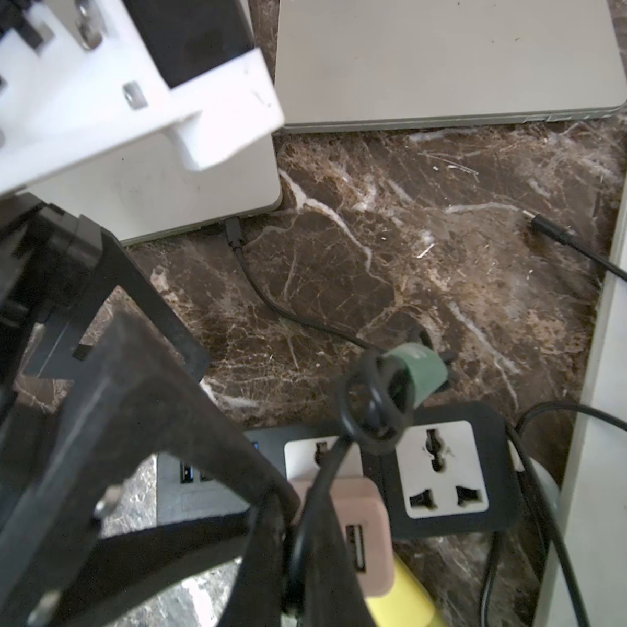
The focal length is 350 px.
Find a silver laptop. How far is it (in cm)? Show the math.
Pixel: (378, 64)
Edge pixels: (276, 65), (622, 65)
Span in pixels = 622 - 276 = 346 px
True span ≈ 21.0 cm
Distance = focal length · true span / span in pixels = 350 · 21.0 / 346 = 21.2 cm
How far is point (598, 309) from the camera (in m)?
0.188
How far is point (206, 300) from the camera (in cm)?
21.4
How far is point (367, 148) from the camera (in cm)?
22.9
